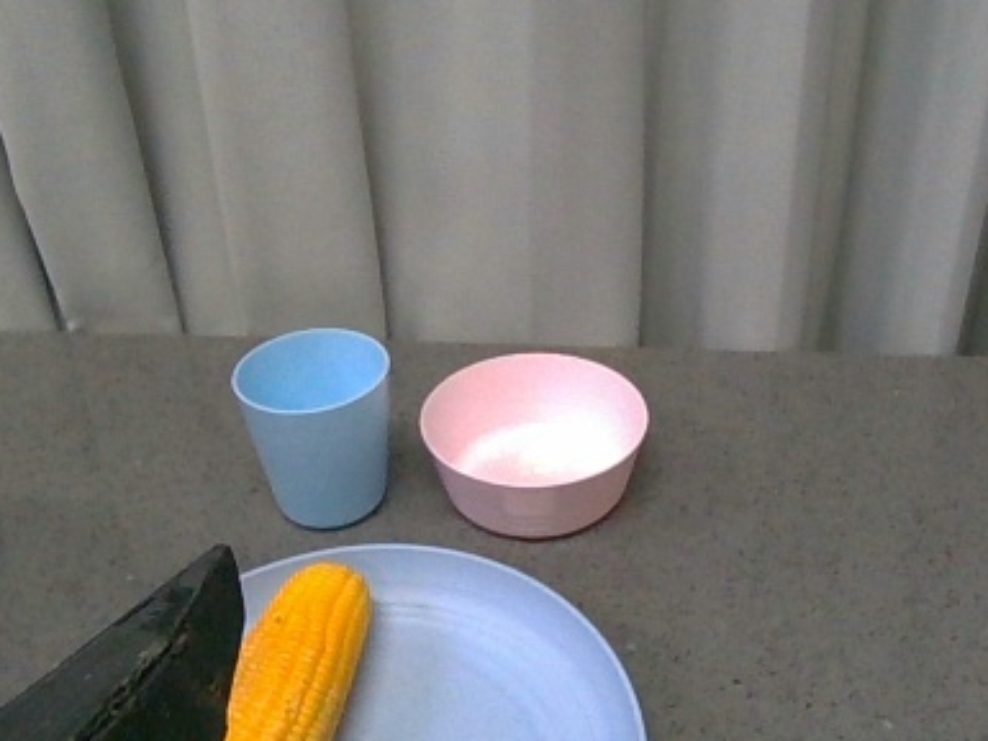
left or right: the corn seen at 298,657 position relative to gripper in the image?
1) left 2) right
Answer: 1
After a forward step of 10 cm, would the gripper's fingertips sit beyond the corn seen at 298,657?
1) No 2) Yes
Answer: 1
